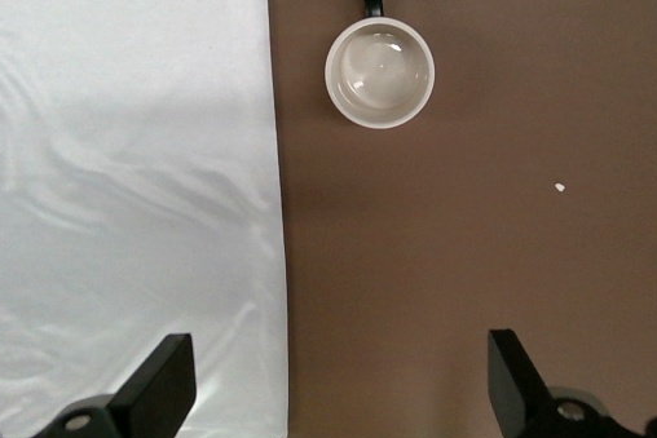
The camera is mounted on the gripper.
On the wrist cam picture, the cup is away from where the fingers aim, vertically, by 10.3 centimetres up.
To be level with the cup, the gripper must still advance 36.4 centimetres.
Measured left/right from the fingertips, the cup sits 1.8 centimetres to the right.
